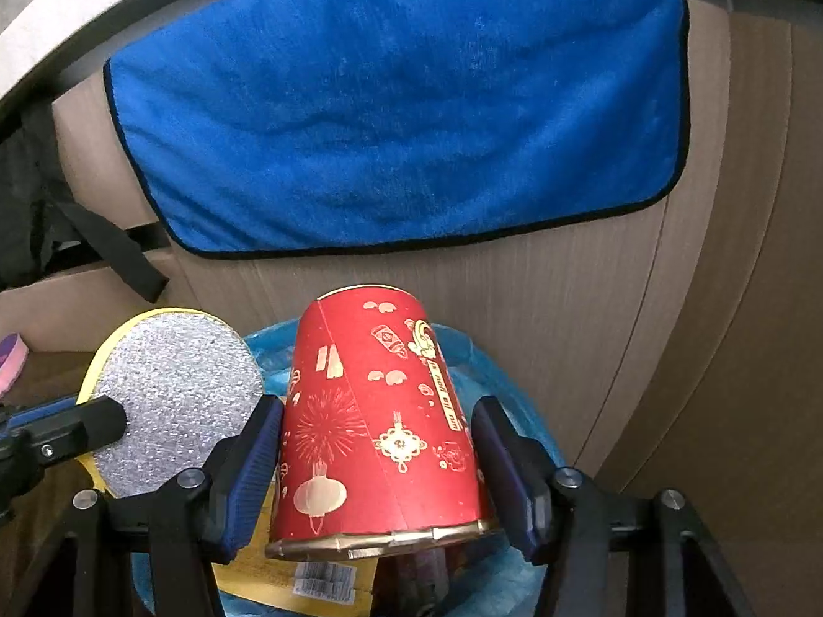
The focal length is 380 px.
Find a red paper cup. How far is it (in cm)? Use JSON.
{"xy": [379, 417], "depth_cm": 9.2}
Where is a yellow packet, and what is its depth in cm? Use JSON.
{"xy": [317, 578], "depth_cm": 16.9}
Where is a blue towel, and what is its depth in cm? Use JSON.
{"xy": [404, 113], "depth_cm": 18.0}
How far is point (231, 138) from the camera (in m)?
0.193
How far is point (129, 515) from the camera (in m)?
0.063
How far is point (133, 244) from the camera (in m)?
0.241
